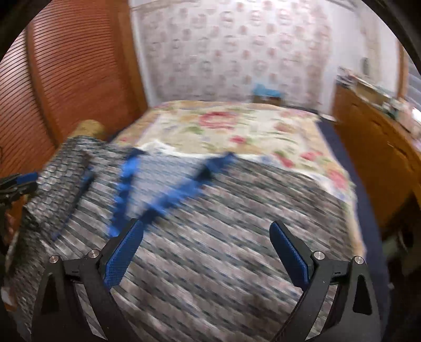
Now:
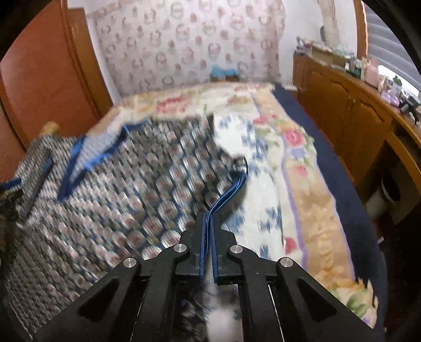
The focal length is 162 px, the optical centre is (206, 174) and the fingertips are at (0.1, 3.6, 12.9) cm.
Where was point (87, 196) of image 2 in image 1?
[167, 254]
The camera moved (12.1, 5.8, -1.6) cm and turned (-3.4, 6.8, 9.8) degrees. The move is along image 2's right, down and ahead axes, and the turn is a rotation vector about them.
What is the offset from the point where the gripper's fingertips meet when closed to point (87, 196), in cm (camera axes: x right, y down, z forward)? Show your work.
Same point in image 1: (167, 254)
Lens distortion: too large to triangulate
Estimated depth ~ 18.3 cm
Right of the camera ~ -17.0 cm
Down from the camera ~ 3.2 cm
From the fingertips = (right, down, depth) - fingertips = (-17.0, 3.2, 18.3) - (0.1, 3.6, 12.9) = (-17.1, -0.4, 5.4) cm
Between the fingers? no
